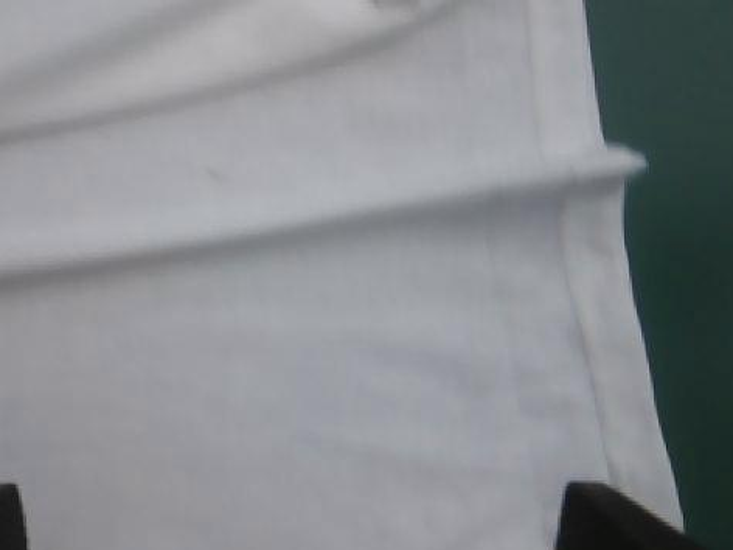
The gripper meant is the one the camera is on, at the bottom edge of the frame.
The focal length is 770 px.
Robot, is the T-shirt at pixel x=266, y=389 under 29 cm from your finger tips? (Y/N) Y
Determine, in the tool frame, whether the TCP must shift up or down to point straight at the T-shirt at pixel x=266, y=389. down
